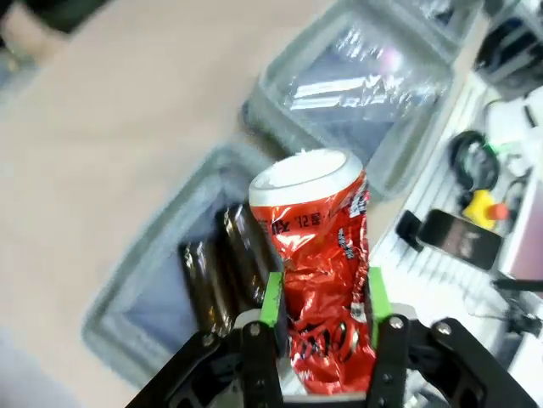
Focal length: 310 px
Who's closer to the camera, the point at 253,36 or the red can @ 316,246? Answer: Should be the red can @ 316,246.
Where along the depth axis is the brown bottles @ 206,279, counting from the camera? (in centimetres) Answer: It's 34.0 centimetres away.
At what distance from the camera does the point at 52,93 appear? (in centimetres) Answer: It's 36.8 centimetres away.
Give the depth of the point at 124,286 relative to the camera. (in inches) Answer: The point at 124,286 sits about 13.6 inches away.
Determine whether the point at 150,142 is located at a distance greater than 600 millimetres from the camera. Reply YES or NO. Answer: NO.
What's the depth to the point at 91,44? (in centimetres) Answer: Its depth is about 38.6 centimetres.
